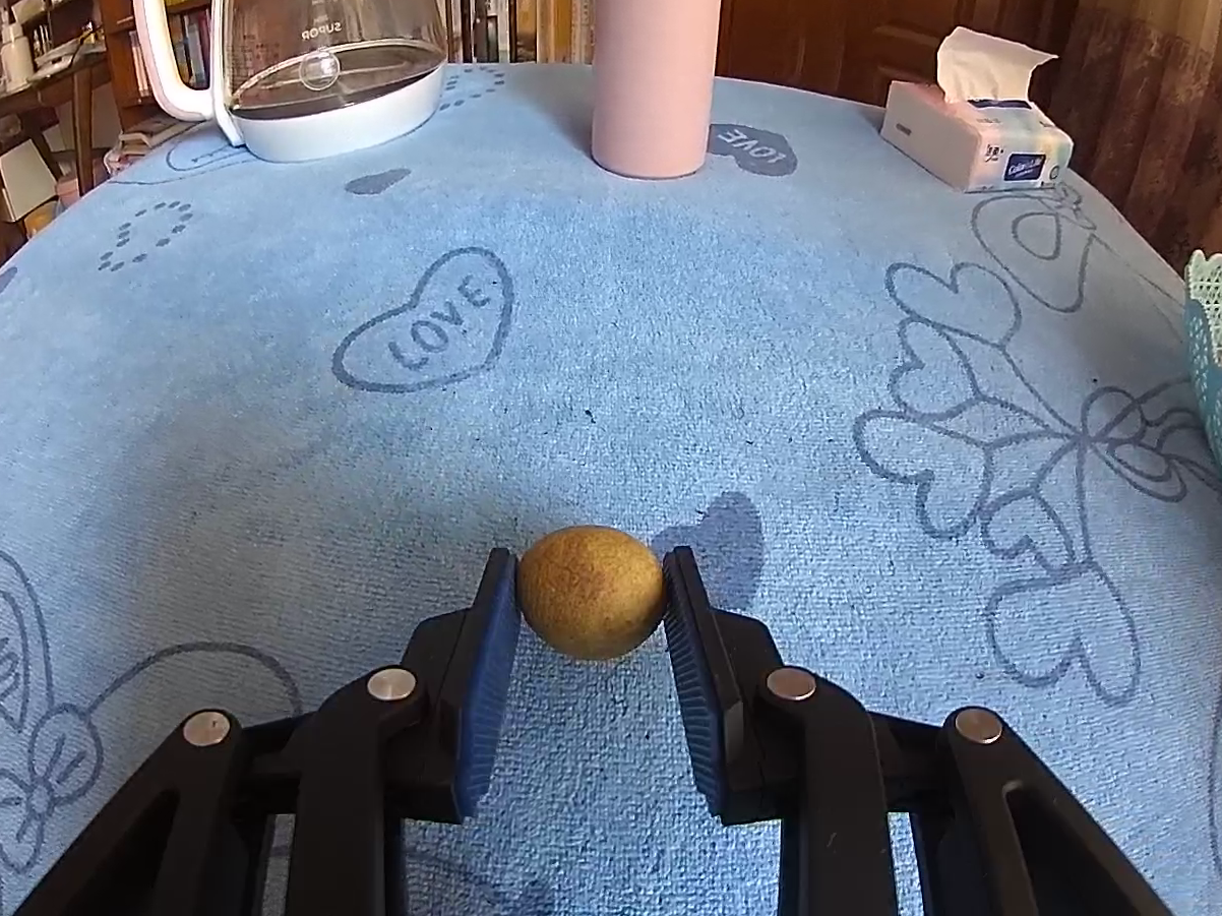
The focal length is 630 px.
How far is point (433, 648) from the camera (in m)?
0.089
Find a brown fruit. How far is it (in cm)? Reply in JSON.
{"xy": [588, 586], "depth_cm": 10.7}
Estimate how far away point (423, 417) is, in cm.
18.6
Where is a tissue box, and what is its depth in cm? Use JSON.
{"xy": [978, 144], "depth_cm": 31.1}
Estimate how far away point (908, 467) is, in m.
0.177
